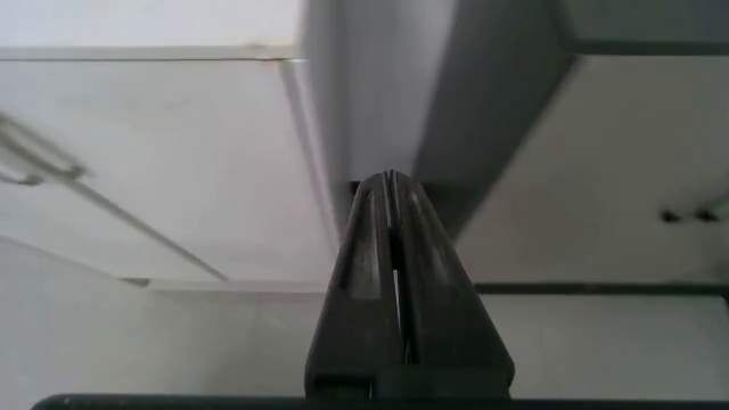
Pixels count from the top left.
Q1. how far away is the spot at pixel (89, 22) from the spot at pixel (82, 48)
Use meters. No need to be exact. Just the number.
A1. 0.03

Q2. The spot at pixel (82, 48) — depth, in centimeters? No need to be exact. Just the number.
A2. 31

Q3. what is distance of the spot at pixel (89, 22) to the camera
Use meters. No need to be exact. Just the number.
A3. 0.33

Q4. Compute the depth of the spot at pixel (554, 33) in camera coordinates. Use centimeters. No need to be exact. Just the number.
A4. 29

